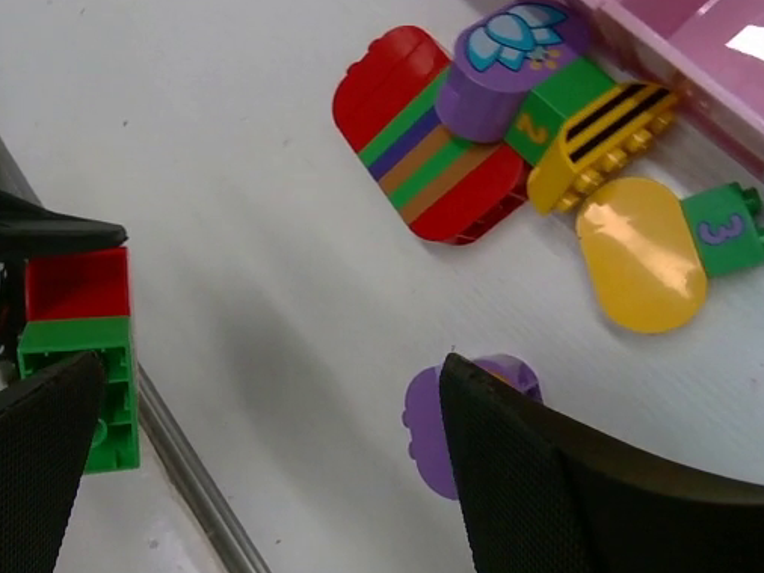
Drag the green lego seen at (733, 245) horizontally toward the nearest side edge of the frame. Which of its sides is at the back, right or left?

Left

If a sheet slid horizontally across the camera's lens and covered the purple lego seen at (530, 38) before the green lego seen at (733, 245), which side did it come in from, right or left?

Left

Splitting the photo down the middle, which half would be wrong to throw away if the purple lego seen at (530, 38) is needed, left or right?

Right

